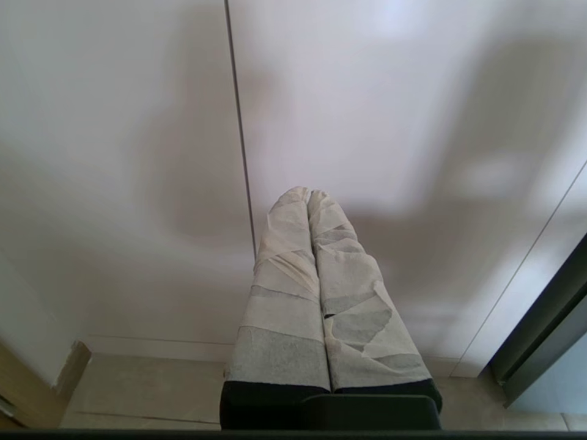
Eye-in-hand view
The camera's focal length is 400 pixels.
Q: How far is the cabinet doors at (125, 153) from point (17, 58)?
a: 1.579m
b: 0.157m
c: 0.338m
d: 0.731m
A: b
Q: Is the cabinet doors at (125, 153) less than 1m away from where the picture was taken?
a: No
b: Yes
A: b
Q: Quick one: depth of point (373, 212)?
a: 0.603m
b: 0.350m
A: a
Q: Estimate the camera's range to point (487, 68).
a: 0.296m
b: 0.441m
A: b
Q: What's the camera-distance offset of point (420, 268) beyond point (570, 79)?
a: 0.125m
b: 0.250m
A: b
